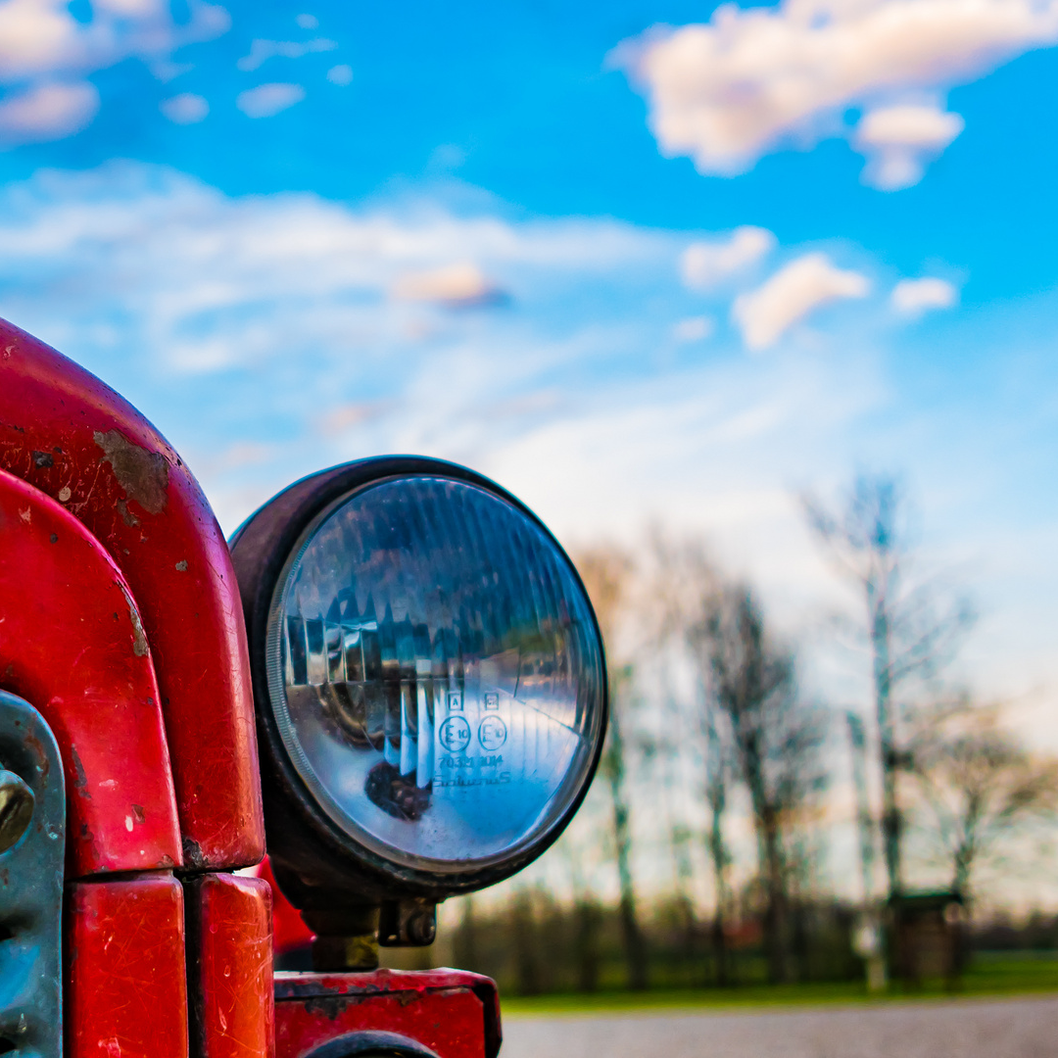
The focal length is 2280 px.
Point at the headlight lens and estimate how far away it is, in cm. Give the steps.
Location: (435, 674)
Opposite edges: (386, 479), (484, 866)
Span in pixels = √((484 − 386)² + (866 − 479)²) = 399 px
Physical span ≈ 16.6 cm
Depth = focal length × physical span ÷ span in pixels = 2280 × 16.6 ÷ 399 = 94.9 cm
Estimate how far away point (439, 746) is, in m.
0.941
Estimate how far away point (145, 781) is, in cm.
79.3
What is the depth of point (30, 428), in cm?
81.0
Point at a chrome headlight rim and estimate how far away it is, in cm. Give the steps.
Location: (281, 776)
Opposite edges: (322, 471), (390, 896)
Span in pixels = √((390 − 322)² + (896 − 471)²) = 430 px
Physical span ≈ 17.7 cm
Depth = focal length × physical span ÷ span in pixels = 2280 × 17.7 ÷ 430 = 93.9 cm
